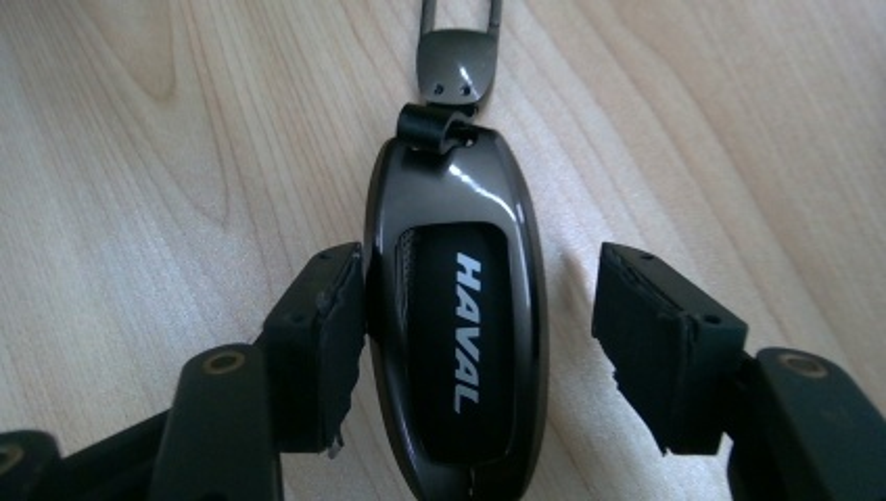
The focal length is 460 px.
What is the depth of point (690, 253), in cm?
11.7
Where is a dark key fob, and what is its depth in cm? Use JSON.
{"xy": [456, 320], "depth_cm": 10.2}
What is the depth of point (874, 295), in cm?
11.4
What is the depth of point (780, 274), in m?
0.116
